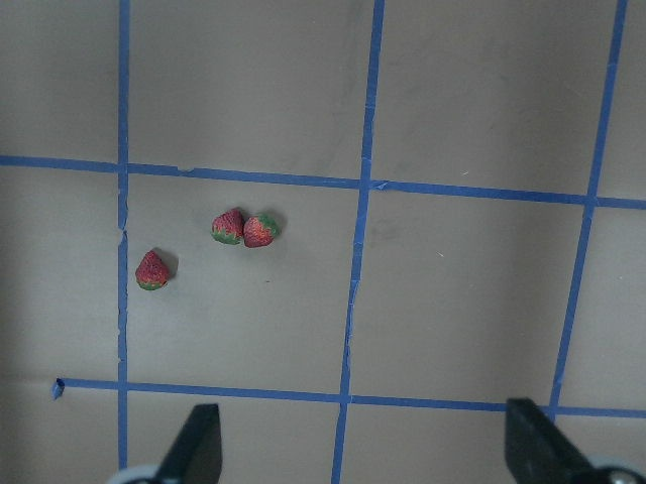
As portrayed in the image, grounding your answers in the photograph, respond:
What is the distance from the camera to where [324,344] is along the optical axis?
0.506m

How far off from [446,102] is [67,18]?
37.3cm

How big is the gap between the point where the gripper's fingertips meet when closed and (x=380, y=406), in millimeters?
384

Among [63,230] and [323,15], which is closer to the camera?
[323,15]

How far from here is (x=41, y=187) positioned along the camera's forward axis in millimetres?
470

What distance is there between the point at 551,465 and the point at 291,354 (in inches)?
16.07

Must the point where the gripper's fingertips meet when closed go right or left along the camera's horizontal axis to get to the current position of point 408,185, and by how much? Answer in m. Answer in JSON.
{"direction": "right", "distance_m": 0.073}

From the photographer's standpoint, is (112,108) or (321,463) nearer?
(112,108)

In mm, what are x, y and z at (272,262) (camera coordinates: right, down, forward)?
(-55, 20, 489)

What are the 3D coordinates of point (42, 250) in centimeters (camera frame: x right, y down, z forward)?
(-29.0, 0.7, 48.1)

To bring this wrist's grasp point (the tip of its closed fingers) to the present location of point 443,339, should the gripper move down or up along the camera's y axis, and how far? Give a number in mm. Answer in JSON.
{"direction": "down", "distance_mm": 46}

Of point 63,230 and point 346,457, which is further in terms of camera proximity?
point 346,457

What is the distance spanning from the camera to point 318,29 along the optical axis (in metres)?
0.449

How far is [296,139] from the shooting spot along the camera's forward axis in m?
0.467

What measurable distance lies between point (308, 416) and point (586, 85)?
451 mm

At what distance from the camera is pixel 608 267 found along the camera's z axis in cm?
49.8

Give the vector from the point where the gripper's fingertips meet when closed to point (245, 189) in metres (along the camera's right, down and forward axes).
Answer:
(-0.092, -0.113, 0.315)

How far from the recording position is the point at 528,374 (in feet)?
1.698

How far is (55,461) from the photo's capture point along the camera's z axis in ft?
1.718

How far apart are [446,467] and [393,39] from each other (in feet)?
1.532

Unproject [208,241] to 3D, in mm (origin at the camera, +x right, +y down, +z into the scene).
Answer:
(-120, -2, 484)

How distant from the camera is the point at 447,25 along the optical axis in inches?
17.73

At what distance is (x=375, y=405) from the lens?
20.48 inches

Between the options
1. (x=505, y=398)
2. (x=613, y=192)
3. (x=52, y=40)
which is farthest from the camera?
(x=505, y=398)

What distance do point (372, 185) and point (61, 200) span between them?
31.6 cm

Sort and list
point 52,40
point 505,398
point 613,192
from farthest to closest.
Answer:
1. point 505,398
2. point 613,192
3. point 52,40

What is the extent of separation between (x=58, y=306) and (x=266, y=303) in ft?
0.720
